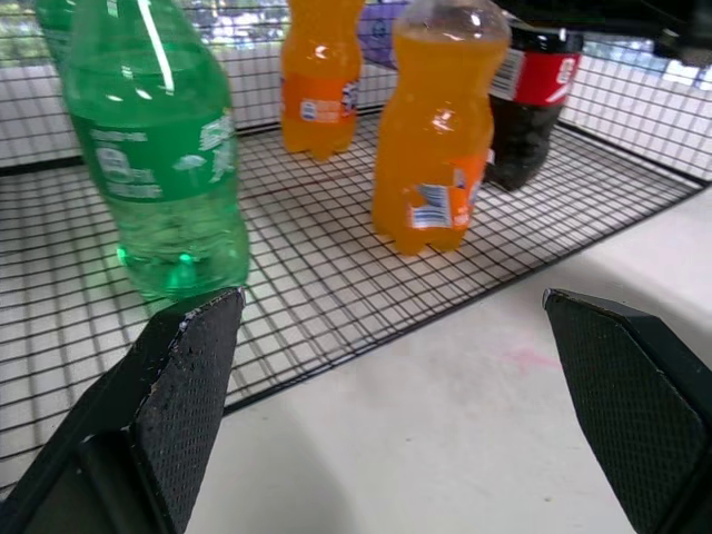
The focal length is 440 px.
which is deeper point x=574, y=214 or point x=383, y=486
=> point x=574, y=214
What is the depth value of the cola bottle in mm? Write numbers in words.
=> two hundred ninety-three millimetres
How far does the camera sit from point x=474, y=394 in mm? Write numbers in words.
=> one hundred ninety-four millimetres
